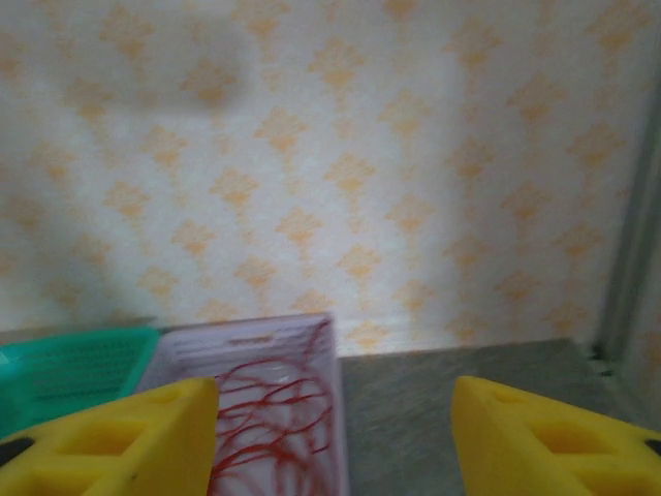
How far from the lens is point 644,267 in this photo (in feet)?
1.621

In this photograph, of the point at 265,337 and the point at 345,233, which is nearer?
the point at 345,233

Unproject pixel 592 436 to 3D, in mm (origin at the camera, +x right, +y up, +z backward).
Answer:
(43, -32, -67)

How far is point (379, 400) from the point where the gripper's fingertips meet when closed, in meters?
0.477

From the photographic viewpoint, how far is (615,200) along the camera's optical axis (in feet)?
1.613

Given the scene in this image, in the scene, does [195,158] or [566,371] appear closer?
[195,158]

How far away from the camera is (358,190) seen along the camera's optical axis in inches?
19.56

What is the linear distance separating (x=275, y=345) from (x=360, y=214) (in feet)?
0.778

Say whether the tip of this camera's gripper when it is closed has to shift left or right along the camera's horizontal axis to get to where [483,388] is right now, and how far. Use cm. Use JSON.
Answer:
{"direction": "right", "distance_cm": 3.0}

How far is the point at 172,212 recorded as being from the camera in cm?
51.6

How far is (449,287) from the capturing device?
22.02 inches

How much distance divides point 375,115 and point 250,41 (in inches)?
6.04

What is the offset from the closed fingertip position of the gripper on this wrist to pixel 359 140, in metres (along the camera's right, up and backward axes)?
(0.029, 0.156, -0.374)

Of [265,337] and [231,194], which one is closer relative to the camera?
[231,194]

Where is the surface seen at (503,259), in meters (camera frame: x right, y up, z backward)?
(0.225, -0.020, -0.536)

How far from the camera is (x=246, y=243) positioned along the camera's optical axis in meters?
0.535

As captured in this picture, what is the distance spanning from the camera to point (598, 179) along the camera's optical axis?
18.88 inches

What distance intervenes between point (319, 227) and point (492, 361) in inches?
12.15

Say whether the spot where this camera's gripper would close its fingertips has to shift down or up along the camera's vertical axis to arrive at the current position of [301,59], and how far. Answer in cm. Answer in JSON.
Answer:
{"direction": "up", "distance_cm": 23.2}

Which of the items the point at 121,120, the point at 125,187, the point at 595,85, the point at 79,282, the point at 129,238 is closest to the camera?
the point at 595,85

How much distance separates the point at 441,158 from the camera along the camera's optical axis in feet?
1.558

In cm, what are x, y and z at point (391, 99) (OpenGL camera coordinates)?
(6.3, 16.0, -44.5)

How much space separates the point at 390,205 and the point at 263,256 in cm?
18.2

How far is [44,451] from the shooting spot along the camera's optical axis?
2.40 inches

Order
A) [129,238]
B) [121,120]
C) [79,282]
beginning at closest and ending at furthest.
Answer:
[121,120] → [129,238] → [79,282]

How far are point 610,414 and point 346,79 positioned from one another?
1.622ft

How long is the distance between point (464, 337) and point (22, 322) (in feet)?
2.187
